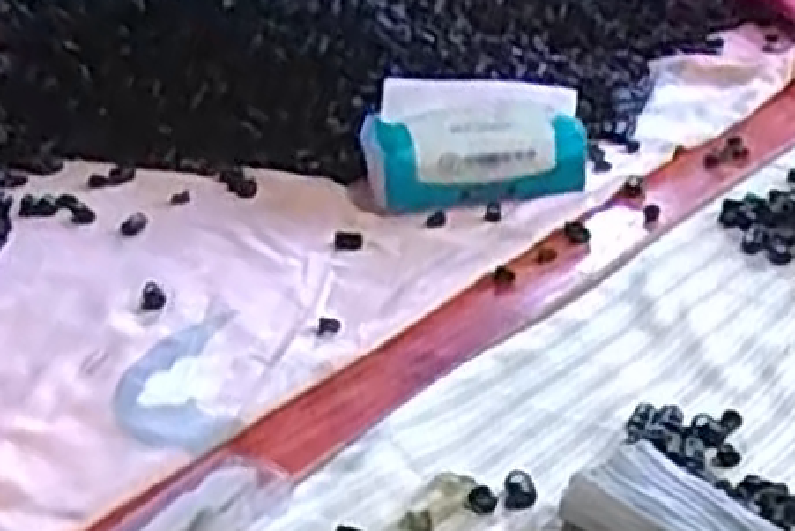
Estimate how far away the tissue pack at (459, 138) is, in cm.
94.1
